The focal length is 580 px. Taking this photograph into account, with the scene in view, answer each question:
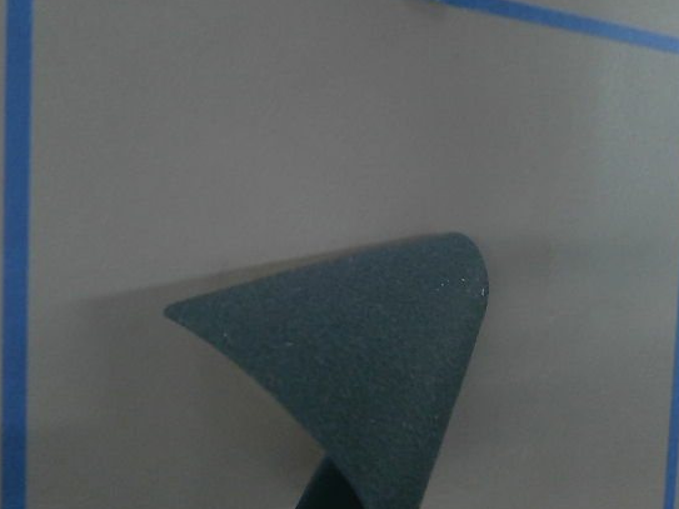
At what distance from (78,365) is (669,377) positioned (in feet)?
1.122

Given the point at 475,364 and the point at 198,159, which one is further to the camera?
the point at 475,364

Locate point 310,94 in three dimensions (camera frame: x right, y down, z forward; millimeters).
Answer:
(-13, -74, 266)

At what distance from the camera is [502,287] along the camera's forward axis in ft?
1.030

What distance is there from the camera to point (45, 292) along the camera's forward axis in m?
0.231

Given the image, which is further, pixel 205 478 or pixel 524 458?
pixel 524 458

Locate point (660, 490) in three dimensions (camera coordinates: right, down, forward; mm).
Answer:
(204, 150, 369)

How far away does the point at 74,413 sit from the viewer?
237 mm

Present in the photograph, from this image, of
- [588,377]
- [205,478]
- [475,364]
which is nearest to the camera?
[205,478]

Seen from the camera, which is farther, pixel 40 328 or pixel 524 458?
pixel 524 458

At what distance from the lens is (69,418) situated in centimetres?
23.7

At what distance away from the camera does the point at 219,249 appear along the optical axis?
0.837 ft

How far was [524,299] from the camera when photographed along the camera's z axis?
12.60 inches

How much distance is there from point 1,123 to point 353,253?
15.7 cm

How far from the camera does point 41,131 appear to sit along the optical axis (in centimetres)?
22.7

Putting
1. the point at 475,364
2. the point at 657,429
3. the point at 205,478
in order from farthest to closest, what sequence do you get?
the point at 657,429, the point at 475,364, the point at 205,478

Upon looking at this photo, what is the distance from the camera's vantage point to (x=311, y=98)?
0.875 ft

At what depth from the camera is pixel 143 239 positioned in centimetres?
24.3

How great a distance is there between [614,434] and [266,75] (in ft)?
0.952

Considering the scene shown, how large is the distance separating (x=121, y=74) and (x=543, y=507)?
31.6cm

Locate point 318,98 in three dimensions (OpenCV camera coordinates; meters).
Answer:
(-0.010, -0.073, 0.268)

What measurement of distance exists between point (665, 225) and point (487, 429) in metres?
0.169

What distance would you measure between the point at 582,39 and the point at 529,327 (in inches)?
6.39
